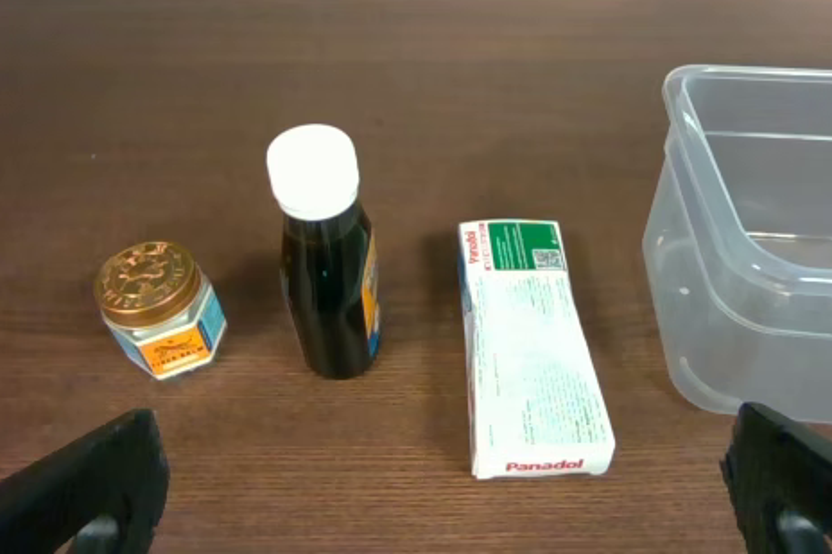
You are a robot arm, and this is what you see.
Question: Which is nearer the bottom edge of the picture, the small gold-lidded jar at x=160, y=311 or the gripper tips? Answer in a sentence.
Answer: The gripper tips are closer to the bottom edge than the small gold-lidded jar at x=160, y=311.

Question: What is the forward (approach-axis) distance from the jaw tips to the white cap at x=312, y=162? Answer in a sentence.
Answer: Depth-wise, along the approach, the white cap at x=312, y=162 lies in front of the fingers by 11.6 cm.

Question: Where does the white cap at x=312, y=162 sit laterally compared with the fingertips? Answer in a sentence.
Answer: The side-to-side move that centers the gripper on the white cap at x=312, y=162 is 4.7 cm left.

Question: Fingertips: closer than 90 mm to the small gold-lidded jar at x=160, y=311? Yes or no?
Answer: no

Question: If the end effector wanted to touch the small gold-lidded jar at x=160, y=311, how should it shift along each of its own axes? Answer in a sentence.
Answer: The hand-frame displacement from the fingertips to the small gold-lidded jar at x=160, y=311 is 11.5 cm left, 5.6 cm down and 12.1 cm forward.

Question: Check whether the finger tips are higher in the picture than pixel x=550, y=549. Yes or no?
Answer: Yes.

